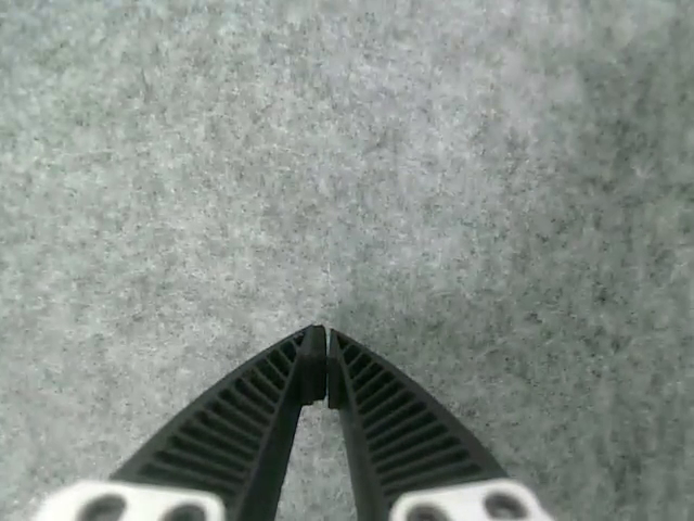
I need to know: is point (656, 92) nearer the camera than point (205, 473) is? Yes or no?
No.

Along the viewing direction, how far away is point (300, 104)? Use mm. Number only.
141

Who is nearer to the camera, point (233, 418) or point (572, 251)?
point (233, 418)

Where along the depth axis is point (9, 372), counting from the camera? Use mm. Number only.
136

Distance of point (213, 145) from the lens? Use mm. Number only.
141

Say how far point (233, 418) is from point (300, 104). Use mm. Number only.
88

